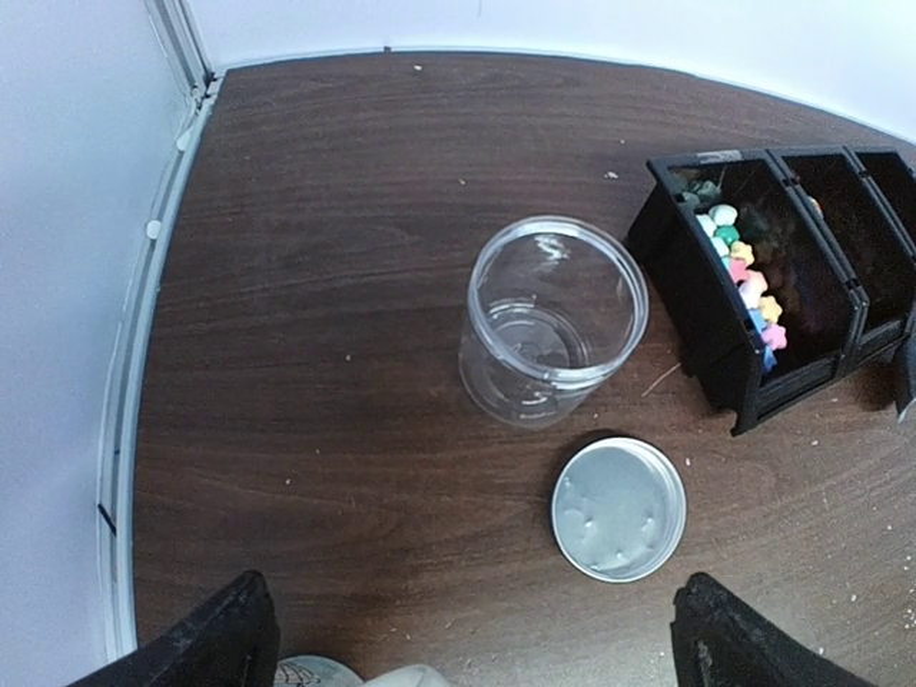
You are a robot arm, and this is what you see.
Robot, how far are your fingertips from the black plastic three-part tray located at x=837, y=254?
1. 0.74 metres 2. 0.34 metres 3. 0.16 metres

2. 0.34 metres

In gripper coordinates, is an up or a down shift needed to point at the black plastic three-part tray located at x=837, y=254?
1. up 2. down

1. up

